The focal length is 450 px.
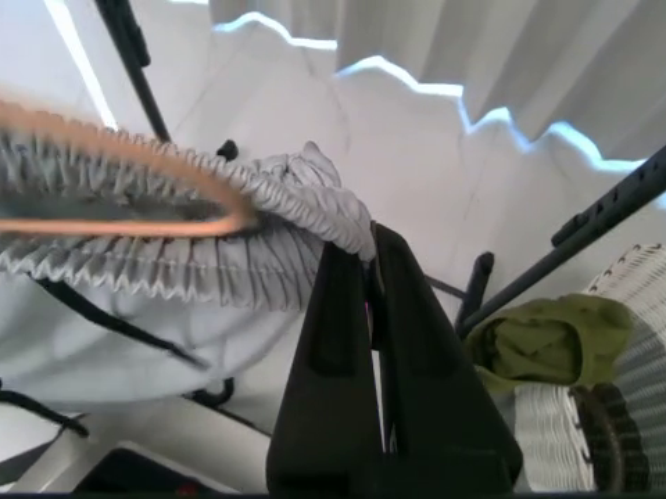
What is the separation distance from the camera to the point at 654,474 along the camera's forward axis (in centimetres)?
77.9

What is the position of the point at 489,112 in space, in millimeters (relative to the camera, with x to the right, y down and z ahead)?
(439, -384, 1264)

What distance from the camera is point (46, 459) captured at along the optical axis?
0.66 meters

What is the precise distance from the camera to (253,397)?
95.3cm

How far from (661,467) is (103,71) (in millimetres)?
1600

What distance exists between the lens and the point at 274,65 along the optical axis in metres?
1.33

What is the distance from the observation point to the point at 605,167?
1260 millimetres

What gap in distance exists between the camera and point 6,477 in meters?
0.66

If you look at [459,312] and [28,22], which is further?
[28,22]

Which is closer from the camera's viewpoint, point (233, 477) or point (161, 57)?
point (233, 477)

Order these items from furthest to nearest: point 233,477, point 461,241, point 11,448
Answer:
point 461,241 > point 11,448 > point 233,477

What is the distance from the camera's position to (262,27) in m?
1.39

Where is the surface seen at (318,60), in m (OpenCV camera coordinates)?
(-0.044, -0.571, 1.349)

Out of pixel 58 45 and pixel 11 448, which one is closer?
pixel 11 448

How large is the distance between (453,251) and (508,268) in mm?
143

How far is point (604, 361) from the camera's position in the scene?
49.4cm

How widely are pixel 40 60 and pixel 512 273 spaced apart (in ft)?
4.74

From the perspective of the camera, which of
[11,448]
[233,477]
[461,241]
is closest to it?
[233,477]

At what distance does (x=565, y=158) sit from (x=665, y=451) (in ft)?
2.60

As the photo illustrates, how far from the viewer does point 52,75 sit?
1.26 metres

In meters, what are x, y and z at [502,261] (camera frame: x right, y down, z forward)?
(0.427, 0.030, 1.133)

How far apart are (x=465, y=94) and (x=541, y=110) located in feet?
0.69

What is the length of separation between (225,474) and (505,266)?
0.81 metres
